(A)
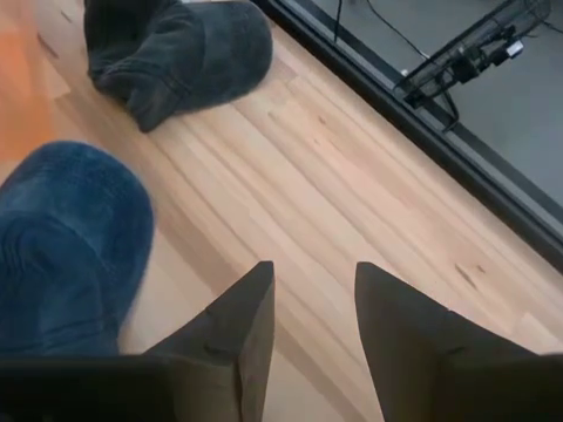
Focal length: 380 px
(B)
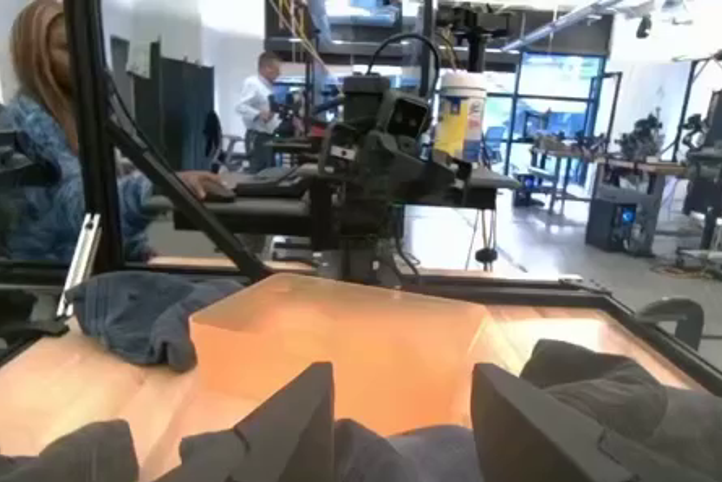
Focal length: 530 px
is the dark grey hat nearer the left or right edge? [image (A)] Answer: left
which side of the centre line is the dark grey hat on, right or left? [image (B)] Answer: right
